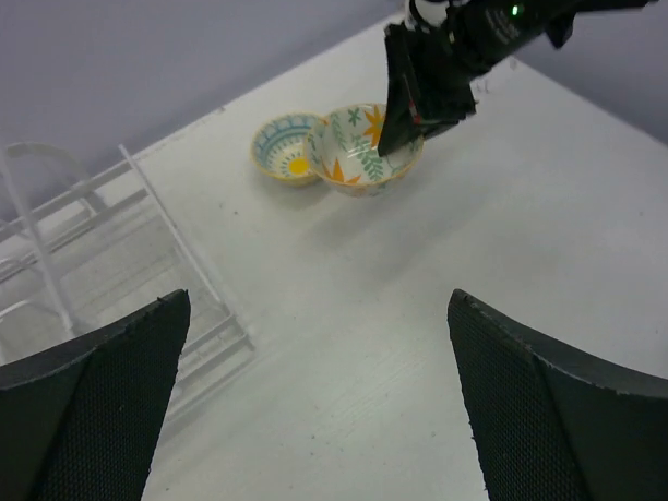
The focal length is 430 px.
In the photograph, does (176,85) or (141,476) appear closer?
(141,476)

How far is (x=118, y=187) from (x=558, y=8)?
0.600 m

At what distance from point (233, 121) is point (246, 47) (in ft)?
0.416

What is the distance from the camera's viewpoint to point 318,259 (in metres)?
0.549

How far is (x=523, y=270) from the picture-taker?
1.700 feet

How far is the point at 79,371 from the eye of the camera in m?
0.089

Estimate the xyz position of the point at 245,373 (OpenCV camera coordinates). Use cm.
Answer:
(-10.1, 14.0, 48.2)

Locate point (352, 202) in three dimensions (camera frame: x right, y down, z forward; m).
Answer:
(0.025, -0.066, 0.590)

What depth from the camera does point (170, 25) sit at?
0.600m

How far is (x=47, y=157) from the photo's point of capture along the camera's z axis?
2.010 feet

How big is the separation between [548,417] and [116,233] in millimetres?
623

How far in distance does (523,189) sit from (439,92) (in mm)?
254

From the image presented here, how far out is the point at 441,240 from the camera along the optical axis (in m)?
0.549

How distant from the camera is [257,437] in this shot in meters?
0.447

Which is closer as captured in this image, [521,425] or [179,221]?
[521,425]

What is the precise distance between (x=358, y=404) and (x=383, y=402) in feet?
0.088

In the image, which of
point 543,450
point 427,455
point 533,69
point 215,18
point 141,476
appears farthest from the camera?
point 533,69

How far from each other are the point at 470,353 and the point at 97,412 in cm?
9.7

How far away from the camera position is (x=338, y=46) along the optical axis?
0.775 metres

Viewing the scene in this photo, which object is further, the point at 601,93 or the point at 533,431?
the point at 601,93

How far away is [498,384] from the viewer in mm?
105

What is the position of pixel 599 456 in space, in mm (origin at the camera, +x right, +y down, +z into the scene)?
(43, 34, 68)

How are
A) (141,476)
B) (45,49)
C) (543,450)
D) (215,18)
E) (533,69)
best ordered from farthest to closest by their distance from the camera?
(533,69)
(215,18)
(45,49)
(141,476)
(543,450)
